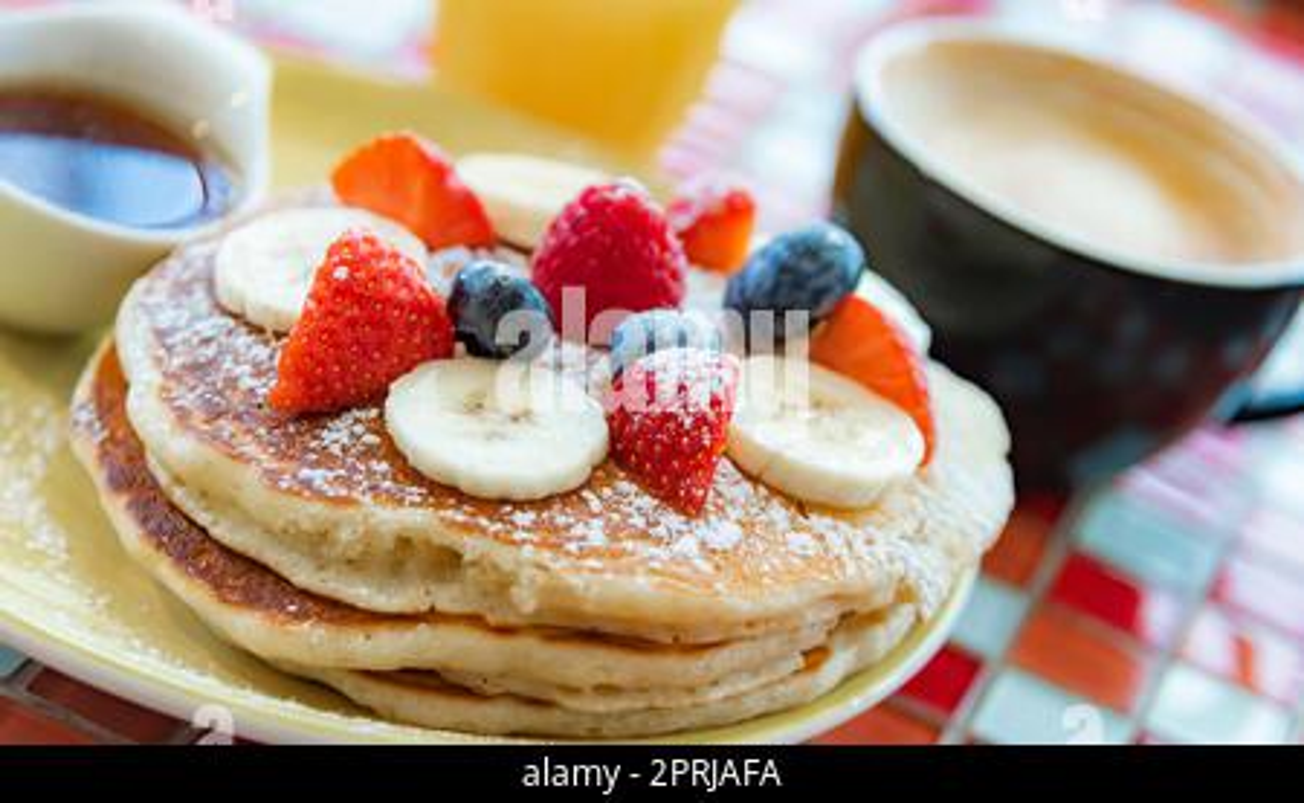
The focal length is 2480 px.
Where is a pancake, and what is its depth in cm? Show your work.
Position in the image: (525, 546)
Edge pixels: (134, 424), (951, 581)
Size in the image = sqrt((951 - 134)^2 + (581 - 424)^2) = 832 px
Real size: about 11.1 cm
Distance = focal length * real size / size in the image = 2480 * 11.1 / 832 = 33.1 cm
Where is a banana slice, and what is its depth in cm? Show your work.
Position in the image: (496, 427)
Edge pixels: (386, 410), (604, 444)
Size in the image = sqrt((604 - 386)^2 + (444 - 410)^2) = 221 px
Real size: about 3.0 cm
Distance = focal length * real size / size in the image = 2480 * 3.0 / 221 = 33.7 cm
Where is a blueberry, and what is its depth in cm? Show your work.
Position in the image: (795, 282)
Edge pixels: (740, 314), (856, 242)
Size in the image = sqrt((856 - 740)^2 + (314 - 242)^2) = 137 px
Real size: about 2.0 cm
Distance = focal length * real size / size in the image = 2480 * 2.0 / 137 = 36.2 cm
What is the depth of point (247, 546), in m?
0.33
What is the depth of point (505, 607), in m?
0.32
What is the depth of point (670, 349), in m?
0.34
